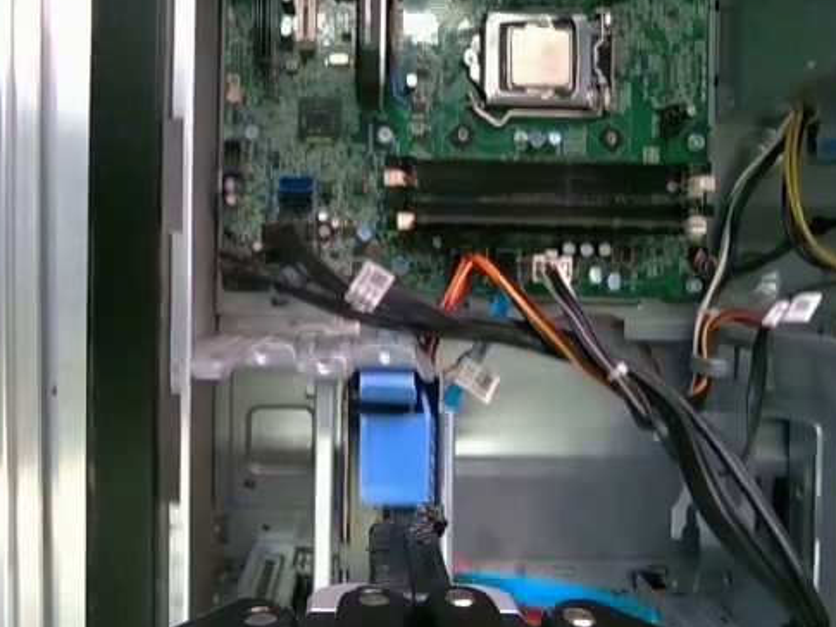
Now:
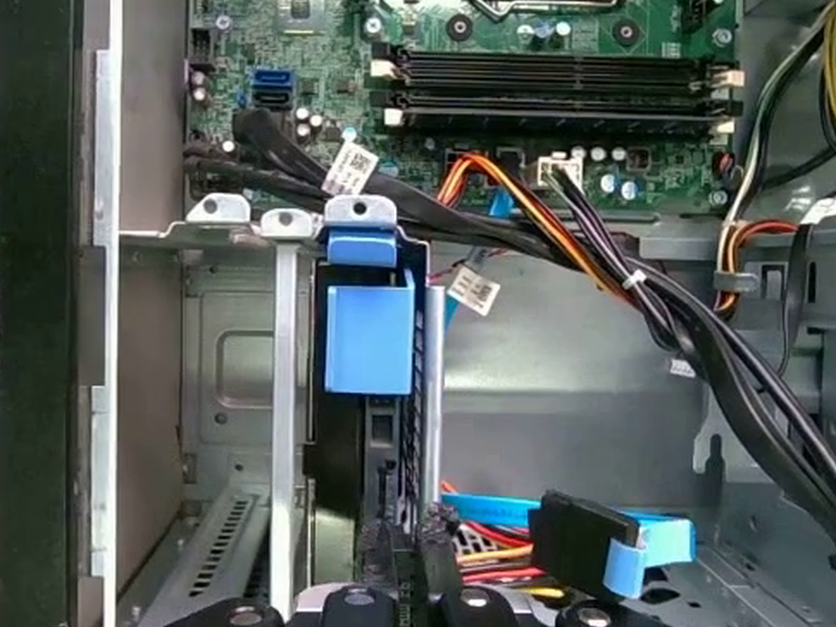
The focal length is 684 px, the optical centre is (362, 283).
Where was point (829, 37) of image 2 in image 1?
[789, 147]
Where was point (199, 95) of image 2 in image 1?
[230, 200]
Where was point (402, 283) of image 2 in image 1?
[420, 409]
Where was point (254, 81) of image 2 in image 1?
[279, 186]
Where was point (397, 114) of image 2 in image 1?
[408, 218]
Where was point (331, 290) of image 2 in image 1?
[363, 419]
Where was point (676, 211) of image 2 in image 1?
[657, 295]
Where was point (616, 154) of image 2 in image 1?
[602, 249]
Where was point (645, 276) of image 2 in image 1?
[627, 368]
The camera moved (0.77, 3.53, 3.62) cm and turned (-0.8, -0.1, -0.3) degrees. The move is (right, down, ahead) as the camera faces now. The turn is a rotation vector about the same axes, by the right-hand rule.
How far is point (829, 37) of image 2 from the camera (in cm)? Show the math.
Match in image 1: (789, 147)
Lens distortion: small
With the camera's turn undone = (789, 147) rotated by (0.8, 0.1, 0.3) degrees = (793, 139)
Shift in y = 139 - 37 = 102 px
Pixels from centre = 139 - 283 = -144 px
Depth = (focal length × move down - pixels from centre × move ahead) / shift = (684 × 3.53 - (-144) × 3.62) / 102 = (2414.52 - (-521.28)) / 102 = 2935.8 / 102 = 28.8 cm
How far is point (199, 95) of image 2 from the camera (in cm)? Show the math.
Match in image 1: (230, 200)
Lens distortion: small
With the camera's turn undone = (230, 200) rotated by (0.8, 0.1, 0.3) degrees = (231, 190)
Shift in y = 190 - 95 = 95 px
Pixels from centre = 190 - 283 = -93 px
Depth = (focal length × move down - pixels from centre × move ahead) / shift = (684 × 3.53 - (-93) × 3.62) / 95 = (2414.52 - (-336.66)) / 95 = 2751.18 / 95 = 29.0 cm
